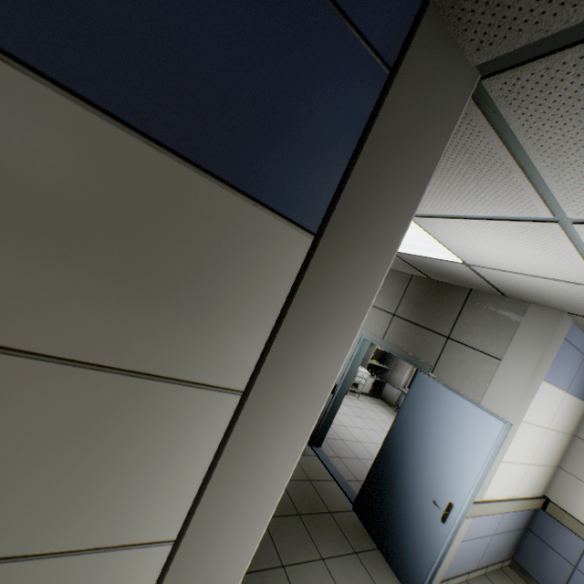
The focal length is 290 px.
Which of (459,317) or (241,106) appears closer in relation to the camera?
(241,106)

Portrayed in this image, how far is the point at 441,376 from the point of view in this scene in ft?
11.9

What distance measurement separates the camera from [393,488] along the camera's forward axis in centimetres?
350

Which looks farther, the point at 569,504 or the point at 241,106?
the point at 569,504

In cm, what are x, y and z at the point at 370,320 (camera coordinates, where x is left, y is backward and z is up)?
(-130, -486, -48)

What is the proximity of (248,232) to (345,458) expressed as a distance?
541 centimetres

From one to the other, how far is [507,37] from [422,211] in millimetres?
1364

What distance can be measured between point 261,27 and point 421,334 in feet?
13.3

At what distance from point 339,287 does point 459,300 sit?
3.54 m

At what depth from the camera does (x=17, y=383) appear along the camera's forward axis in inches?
23.7

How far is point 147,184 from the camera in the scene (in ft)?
2.02

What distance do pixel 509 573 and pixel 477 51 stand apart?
615 centimetres

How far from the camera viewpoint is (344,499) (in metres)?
4.02

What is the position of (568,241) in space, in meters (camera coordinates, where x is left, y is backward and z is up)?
(-1.53, -1.62, 0.28)

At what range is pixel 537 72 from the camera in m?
0.83

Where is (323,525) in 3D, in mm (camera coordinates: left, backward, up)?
(-368, -3412, -2724)

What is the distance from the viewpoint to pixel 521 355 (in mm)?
3037

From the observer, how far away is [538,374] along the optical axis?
2.98 m

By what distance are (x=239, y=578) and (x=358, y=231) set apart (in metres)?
1.23

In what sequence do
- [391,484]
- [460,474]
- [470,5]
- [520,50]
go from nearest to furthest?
[470,5] → [520,50] → [460,474] → [391,484]

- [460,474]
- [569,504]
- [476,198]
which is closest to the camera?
[476,198]

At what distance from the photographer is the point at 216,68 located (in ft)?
2.04

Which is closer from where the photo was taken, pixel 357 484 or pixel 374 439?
pixel 357 484
